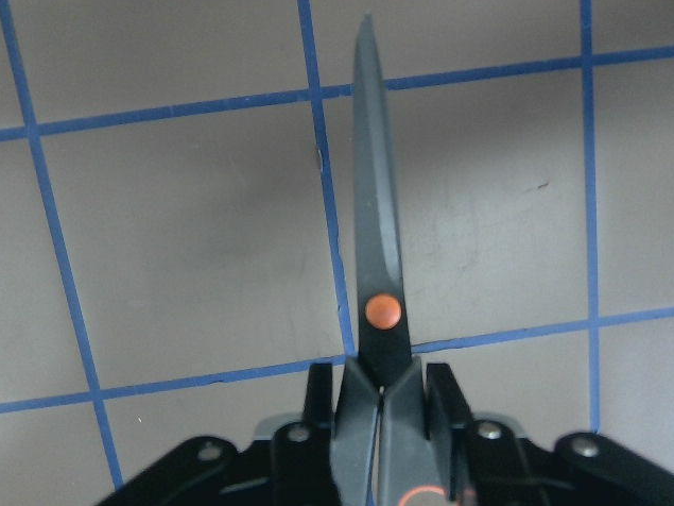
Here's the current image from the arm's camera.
(1) Tell me how far into the scene the point at [581, 290] sits, measured from the camera.
Solution: About 46 centimetres.
(2) How far is the point at [104, 428] from me, looking through this camera?
Solution: About 46 centimetres.
(3) Distance from camera to the point at [174, 423]: does it exceed 20 centimetres? Answer yes or no.
Solution: Yes.
(4) Who's closer to the camera, the point at [633, 131] or the point at [381, 137]?
Solution: The point at [381, 137].
(5) What is the Euclidean distance between the point at [381, 137] and the point at [581, 290]?
Solution: About 39 centimetres.
(6) I want to know how far the point at [366, 405] is from the camera.
Solution: About 14 centimetres.
(7) For this image, determine the depth of the point at [52, 233].
Solution: About 43 centimetres.
